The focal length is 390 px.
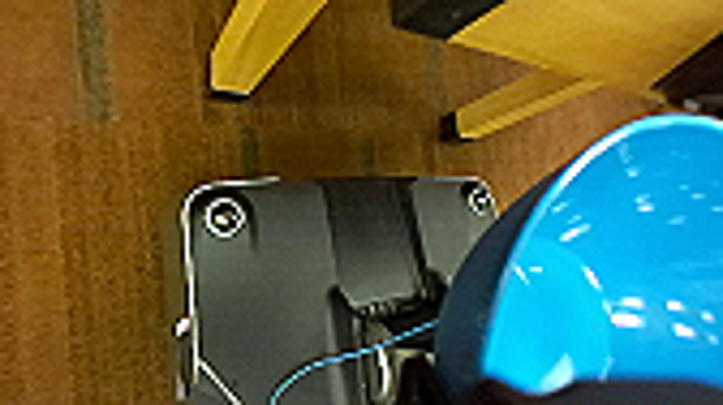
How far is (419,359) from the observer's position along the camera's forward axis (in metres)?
0.141

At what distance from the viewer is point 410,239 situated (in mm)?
758

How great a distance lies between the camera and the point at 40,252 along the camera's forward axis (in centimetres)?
69.4

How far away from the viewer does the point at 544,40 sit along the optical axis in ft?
0.985

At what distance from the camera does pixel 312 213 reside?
645 mm

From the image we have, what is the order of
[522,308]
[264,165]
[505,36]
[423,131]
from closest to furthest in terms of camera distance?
1. [522,308]
2. [505,36]
3. [264,165]
4. [423,131]

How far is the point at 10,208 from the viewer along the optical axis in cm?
68.2

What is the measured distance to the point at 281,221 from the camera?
2.030 feet

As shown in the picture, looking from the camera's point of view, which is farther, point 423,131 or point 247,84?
point 423,131

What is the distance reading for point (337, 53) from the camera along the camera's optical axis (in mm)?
1051

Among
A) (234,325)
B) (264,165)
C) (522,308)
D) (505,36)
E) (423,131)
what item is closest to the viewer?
(522,308)

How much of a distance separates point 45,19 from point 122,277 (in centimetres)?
51.3

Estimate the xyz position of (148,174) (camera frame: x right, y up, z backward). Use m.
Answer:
(-0.430, 0.058, -0.788)

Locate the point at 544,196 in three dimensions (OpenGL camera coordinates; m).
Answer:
(0.053, 0.002, -0.112)

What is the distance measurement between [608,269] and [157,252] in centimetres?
79.8

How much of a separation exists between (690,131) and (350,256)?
0.585m

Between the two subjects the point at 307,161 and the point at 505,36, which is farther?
the point at 307,161

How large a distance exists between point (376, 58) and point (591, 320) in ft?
3.427

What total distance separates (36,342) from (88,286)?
115 mm

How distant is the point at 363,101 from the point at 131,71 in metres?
0.551

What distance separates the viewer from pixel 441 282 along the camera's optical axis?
2.413ft

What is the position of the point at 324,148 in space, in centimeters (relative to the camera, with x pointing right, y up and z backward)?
(-9.3, 13.8, -99.5)

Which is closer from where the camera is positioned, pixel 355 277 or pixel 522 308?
pixel 522 308
